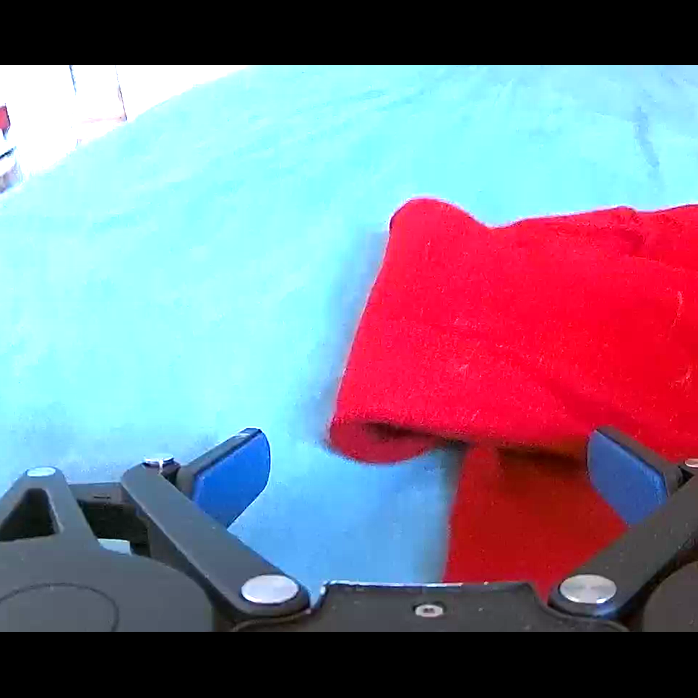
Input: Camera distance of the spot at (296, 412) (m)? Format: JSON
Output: {"result_m": 0.193}
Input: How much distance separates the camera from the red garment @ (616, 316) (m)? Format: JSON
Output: {"result_m": 0.186}
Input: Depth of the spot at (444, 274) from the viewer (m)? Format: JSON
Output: {"result_m": 0.214}
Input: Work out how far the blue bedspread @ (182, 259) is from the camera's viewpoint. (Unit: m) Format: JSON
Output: {"result_m": 0.291}
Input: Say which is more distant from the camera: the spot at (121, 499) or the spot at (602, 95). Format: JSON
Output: {"result": "spot at (602, 95)"}
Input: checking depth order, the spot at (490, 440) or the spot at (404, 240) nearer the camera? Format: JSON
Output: {"result": "spot at (490, 440)"}
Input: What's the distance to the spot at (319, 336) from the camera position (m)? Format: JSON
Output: {"result_m": 0.224}
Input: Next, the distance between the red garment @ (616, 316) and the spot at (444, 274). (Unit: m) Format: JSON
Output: {"result_m": 0.071}
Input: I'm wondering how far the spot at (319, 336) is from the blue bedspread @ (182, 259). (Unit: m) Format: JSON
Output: {"result_m": 0.114}
